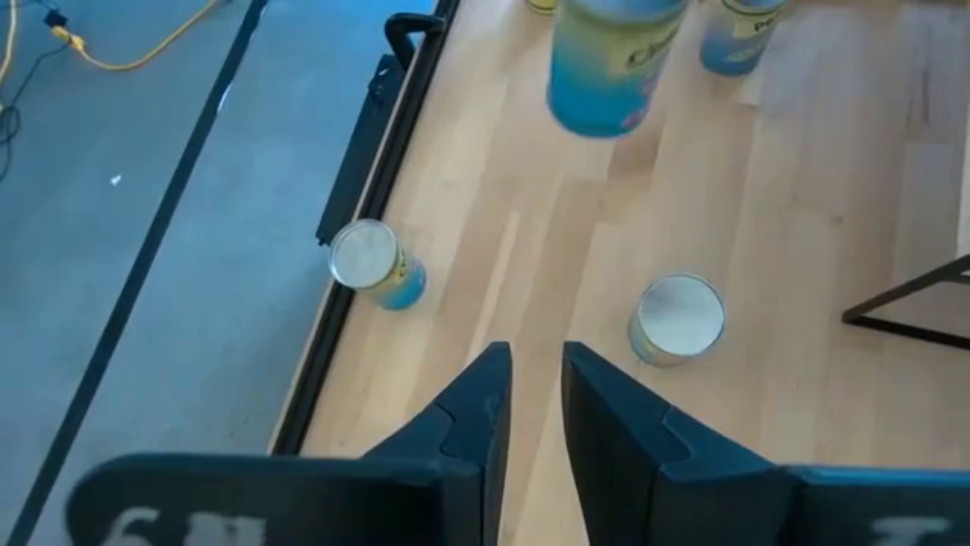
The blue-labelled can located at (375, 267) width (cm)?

I'd estimate 6 cm.

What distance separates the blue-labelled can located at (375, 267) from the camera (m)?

The camera is 0.45 m from the blue-labelled can located at (375, 267).

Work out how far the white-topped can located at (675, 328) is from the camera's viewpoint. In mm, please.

Approximately 397 mm.

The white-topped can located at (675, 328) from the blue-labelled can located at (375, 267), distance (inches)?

approx 11 in

